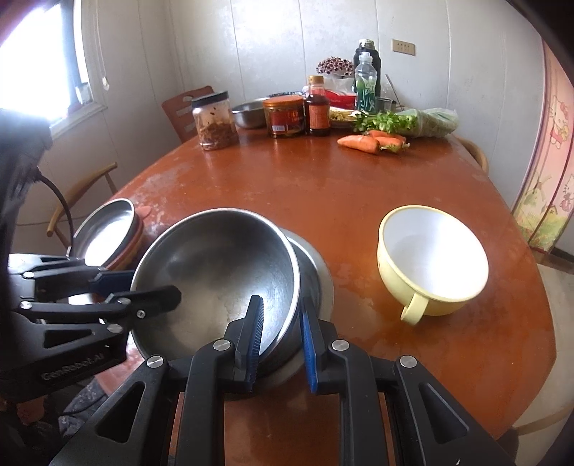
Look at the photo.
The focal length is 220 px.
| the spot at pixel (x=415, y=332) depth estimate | 6.1 inches |
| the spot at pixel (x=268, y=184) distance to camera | 13.3 inches |
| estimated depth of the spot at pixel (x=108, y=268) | 7.6 inches |
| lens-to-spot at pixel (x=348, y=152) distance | 15.9 inches |
